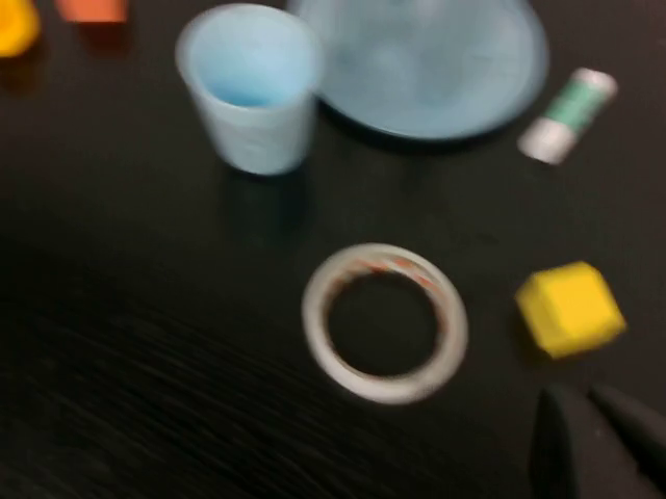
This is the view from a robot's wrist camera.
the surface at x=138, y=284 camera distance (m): 0.426
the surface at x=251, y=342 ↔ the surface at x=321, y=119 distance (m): 0.191
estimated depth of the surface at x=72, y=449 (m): 0.379
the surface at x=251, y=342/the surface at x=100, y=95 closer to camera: surface at x=251, y=342
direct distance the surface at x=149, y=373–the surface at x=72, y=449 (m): 0.061
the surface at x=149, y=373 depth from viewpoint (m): 0.401
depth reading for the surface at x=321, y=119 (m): 0.497
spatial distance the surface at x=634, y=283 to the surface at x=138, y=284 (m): 0.347
